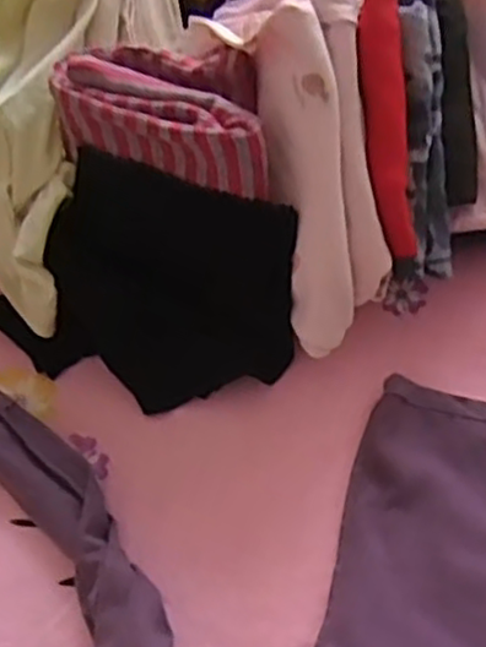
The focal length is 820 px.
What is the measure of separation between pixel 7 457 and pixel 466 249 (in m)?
0.449

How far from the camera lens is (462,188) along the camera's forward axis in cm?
69.8

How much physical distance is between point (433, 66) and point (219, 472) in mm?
372

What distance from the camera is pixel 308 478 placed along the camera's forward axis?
2.242 ft

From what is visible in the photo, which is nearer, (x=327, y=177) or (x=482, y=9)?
(x=327, y=177)

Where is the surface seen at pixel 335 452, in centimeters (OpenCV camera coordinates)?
(8.0, 11.2, 68.8)

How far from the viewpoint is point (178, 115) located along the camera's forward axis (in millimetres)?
639

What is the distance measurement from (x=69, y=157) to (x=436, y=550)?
16.99 inches

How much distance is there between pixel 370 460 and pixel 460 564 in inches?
4.49

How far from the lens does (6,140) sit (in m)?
0.704

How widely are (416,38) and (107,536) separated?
18.10 inches

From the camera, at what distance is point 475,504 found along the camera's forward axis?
2.130ft

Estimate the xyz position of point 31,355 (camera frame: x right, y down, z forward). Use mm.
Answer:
(-187, 34, 764)

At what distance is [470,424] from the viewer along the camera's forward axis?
67.9cm

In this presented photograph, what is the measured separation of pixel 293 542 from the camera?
663 millimetres

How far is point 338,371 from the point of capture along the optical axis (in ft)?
2.331

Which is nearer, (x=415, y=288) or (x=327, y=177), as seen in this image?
(x=327, y=177)

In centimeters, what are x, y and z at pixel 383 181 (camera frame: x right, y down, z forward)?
(11.4, -10.9, 66.5)

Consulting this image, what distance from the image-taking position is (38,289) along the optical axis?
702mm

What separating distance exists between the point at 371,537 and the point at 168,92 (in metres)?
0.376
